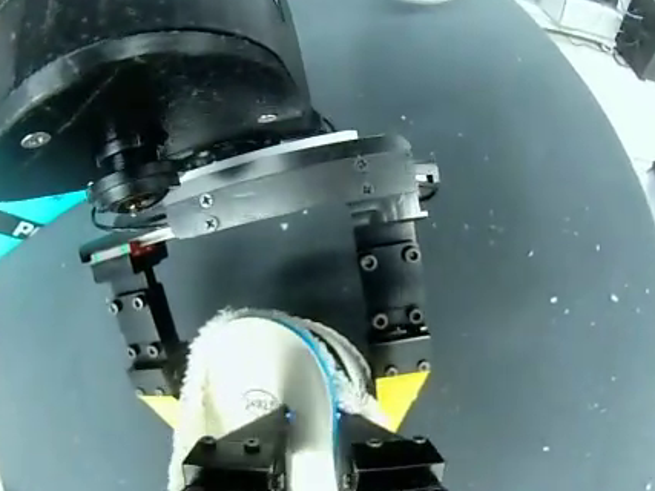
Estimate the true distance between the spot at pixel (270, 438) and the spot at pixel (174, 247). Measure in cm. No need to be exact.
About 15 cm, straight-line.
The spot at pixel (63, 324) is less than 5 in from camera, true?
No
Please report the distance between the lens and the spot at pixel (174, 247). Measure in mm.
Looks like 190 mm.
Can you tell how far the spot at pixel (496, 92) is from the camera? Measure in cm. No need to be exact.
The depth is 18 cm.
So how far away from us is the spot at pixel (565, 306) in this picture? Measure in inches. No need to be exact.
It's roughly 5 in from the lens.
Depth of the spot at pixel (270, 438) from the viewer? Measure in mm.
83 mm, roughly.
